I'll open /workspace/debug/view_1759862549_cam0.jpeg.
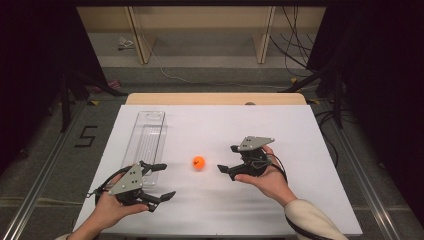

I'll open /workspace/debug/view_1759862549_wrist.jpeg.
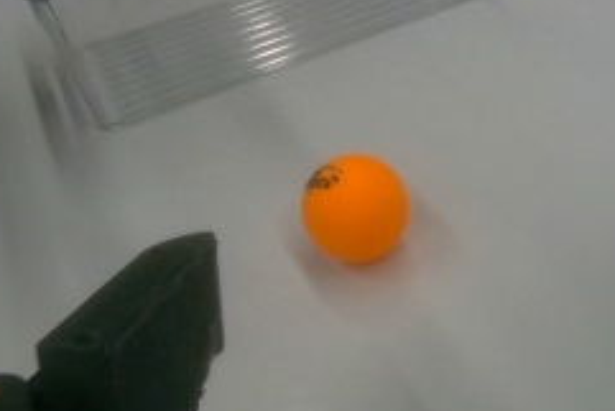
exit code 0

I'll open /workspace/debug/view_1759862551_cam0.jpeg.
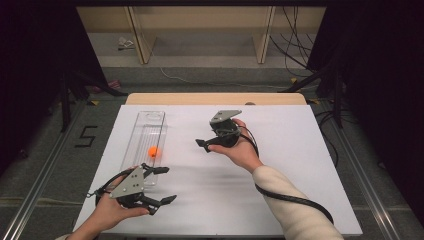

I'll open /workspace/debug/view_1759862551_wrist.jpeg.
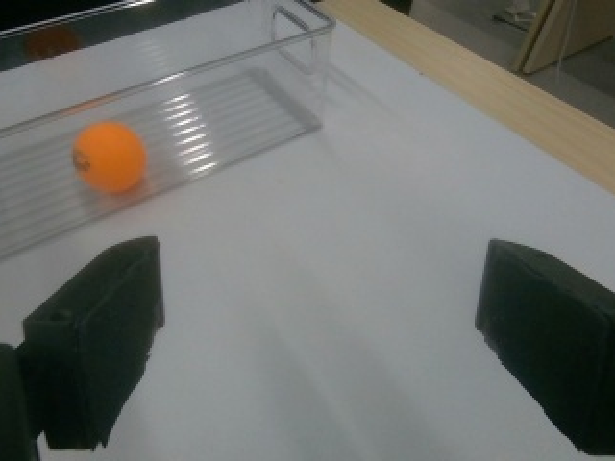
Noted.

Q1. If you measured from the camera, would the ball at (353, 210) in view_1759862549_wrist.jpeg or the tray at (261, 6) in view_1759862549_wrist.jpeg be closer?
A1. the ball

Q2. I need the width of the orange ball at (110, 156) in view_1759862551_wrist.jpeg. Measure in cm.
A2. 3.8 cm

